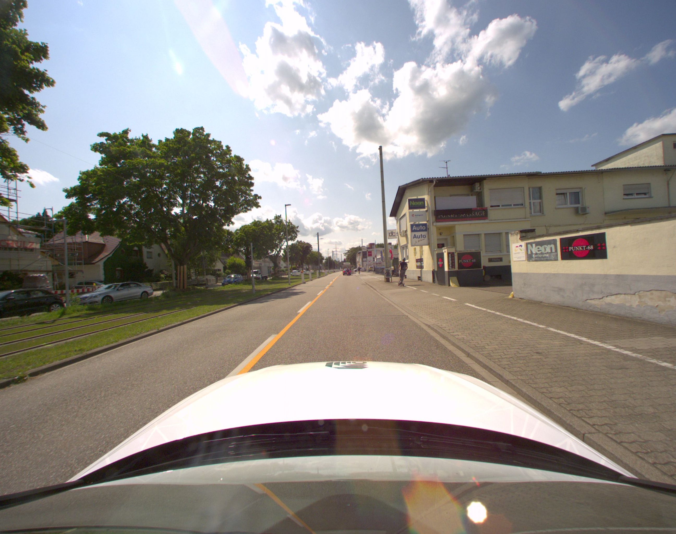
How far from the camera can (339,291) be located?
16731 mm

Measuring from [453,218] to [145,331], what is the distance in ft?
57.5

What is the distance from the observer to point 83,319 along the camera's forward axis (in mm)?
10268

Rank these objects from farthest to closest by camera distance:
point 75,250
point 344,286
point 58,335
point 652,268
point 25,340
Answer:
1. point 75,250
2. point 344,286
3. point 58,335
4. point 25,340
5. point 652,268

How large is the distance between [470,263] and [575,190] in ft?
38.1

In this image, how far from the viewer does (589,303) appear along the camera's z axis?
630 cm

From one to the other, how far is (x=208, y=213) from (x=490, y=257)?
2275 cm

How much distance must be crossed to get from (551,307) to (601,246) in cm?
197

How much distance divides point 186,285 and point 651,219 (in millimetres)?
28336

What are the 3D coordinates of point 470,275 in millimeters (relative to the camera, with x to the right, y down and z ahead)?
(7588, 605, 14983)

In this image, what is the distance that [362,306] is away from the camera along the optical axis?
31.7 feet

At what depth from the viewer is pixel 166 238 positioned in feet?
78.6

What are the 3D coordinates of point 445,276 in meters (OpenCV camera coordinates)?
(6.20, 0.67, 15.32)

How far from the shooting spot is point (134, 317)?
33.4 feet

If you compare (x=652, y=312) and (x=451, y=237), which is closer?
(x=652, y=312)

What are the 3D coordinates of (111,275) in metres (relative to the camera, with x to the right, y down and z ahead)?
(-28.28, 1.23, 30.88)

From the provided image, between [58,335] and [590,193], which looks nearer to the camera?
[58,335]

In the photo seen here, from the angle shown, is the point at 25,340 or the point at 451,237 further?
the point at 451,237

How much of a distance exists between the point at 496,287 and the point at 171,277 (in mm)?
44349

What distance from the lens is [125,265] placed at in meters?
33.0

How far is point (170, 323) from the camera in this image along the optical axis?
7960 millimetres

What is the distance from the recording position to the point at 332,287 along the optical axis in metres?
20.6

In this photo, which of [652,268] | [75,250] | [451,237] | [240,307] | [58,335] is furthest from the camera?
[75,250]
